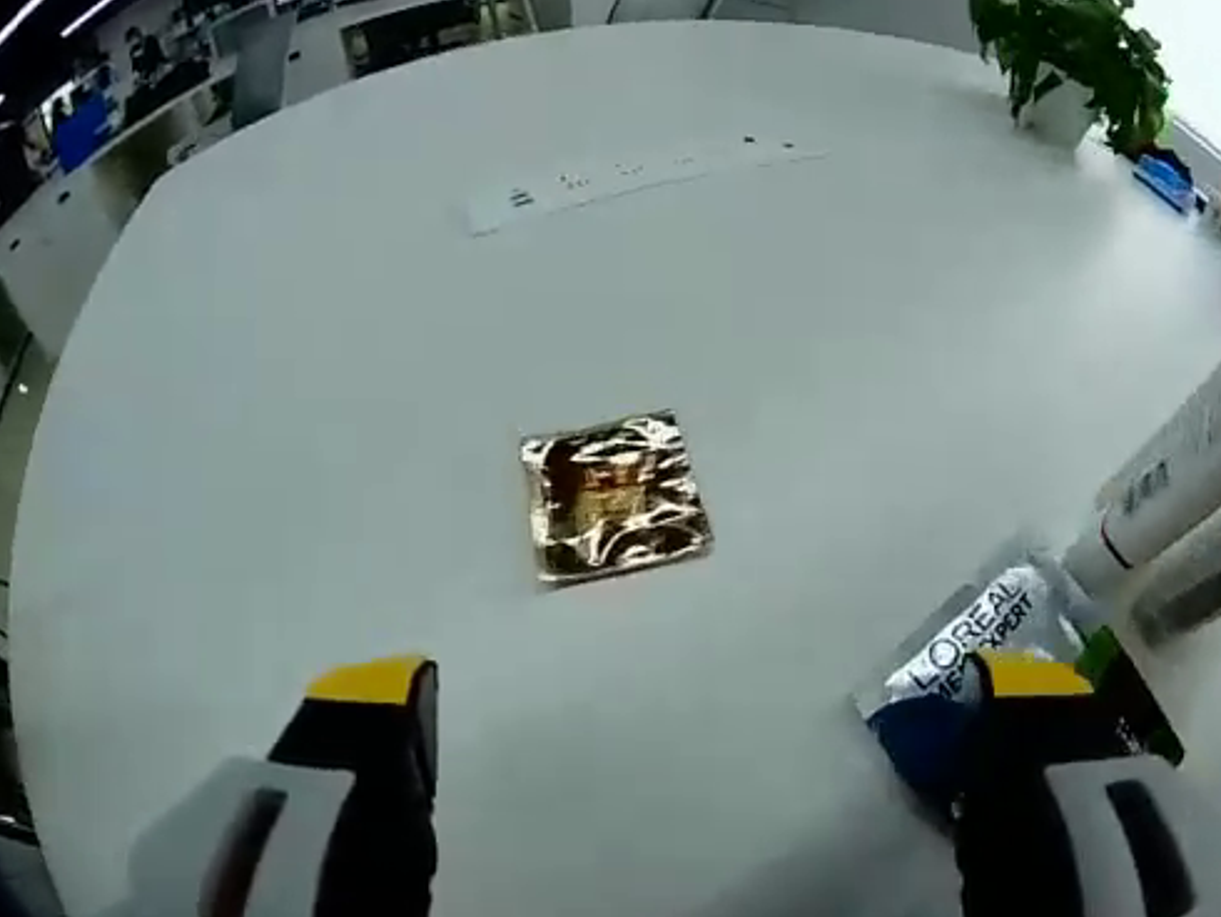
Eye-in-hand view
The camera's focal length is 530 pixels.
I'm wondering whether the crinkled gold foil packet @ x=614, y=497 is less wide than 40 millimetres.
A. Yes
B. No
B
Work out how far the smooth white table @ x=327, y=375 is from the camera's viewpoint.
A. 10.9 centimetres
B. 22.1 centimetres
B
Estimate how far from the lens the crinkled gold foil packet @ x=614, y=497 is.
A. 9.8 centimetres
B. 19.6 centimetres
B
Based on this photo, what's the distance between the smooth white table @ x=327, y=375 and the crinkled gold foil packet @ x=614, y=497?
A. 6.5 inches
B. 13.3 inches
A
